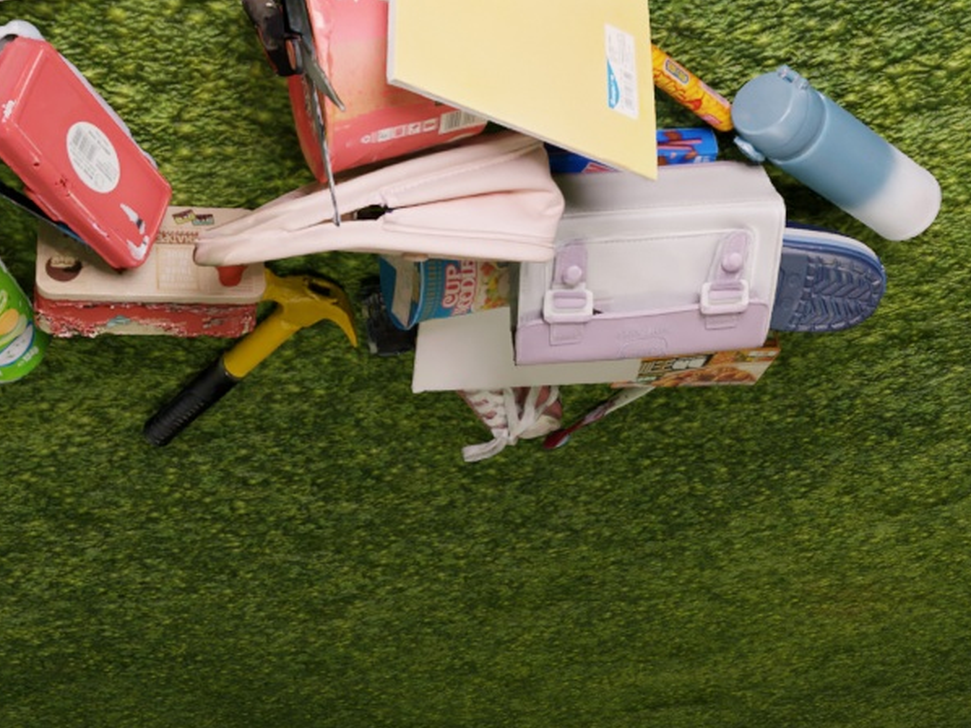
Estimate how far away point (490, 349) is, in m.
1.28
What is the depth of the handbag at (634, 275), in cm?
112.1
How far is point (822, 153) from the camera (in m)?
1.10
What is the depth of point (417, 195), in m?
0.96
